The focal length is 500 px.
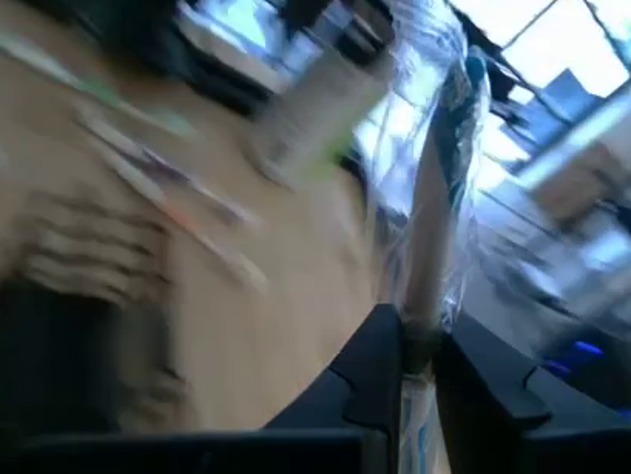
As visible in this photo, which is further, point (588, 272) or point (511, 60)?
point (511, 60)

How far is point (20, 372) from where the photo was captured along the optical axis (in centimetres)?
31.6

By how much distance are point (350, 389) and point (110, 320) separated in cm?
35.1

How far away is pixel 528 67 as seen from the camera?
4322 mm

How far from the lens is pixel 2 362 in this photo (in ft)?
1.027

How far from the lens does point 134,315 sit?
39.8 centimetres

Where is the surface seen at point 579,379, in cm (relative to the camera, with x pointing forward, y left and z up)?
(286.6, -160.1, -86.4)

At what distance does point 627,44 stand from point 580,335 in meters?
2.813

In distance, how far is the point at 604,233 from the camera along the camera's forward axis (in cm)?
403.2

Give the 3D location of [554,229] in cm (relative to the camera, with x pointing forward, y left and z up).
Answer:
(428.2, -215.2, 6.9)

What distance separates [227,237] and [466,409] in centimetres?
46.4

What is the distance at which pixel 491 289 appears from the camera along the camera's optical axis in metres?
3.437

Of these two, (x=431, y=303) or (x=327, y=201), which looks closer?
(x=431, y=303)

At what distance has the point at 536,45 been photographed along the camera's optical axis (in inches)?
165.25

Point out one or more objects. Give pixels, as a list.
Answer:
- wrapped toothbrush (434, 142)

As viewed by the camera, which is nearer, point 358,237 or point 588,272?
point 358,237

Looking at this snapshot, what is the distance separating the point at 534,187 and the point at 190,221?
486.1 centimetres

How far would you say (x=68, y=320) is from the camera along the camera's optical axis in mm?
356
